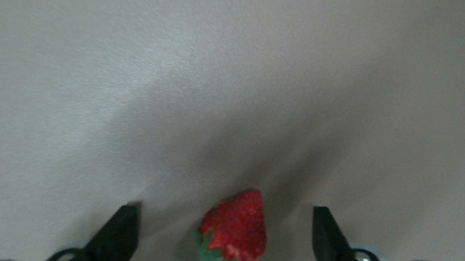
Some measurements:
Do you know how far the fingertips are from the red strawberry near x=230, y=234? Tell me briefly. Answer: The distance from the fingertips to the red strawberry near x=230, y=234 is 3.0 cm.
